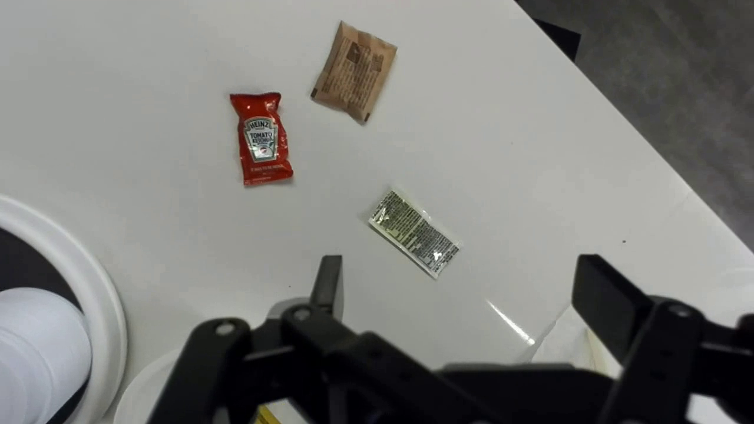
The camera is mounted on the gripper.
[INFO] approx. length of the silvery packet @ <416, 234>: 3.2 in.
[INFO] the silvery packet @ <416, 234> distance to camera: 14.3 in.
[INFO] the silvery packet @ <416, 234> physical width: 1.4 in.
[INFO] the brown packet @ <355, 73> est. width: 1.9 in.
[INFO] sensor-to-red sachet distance: 13.2 in.
[INFO] lens-to-brown packet @ <355, 73> distance: 13.2 in.
[INFO] the round tray distance from lens: 12.9 in.
